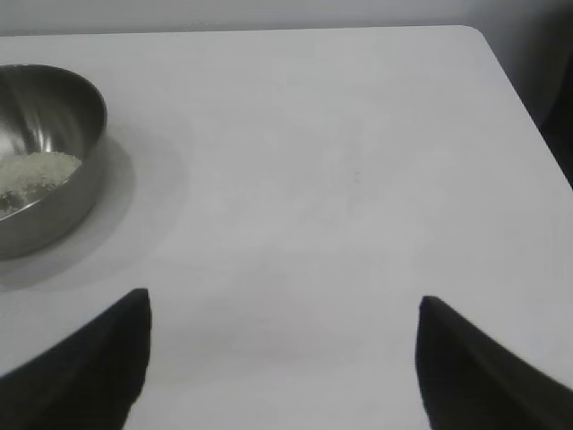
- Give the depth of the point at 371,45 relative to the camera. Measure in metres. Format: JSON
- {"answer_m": 0.546}
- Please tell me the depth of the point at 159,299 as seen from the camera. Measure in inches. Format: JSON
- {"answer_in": 13.0}
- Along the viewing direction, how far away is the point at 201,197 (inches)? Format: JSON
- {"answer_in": 15.5}
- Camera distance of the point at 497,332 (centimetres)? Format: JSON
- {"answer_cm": 31.4}
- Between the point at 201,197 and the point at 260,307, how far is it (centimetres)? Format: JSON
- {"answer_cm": 11.8}
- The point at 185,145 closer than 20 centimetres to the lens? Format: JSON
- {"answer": false}
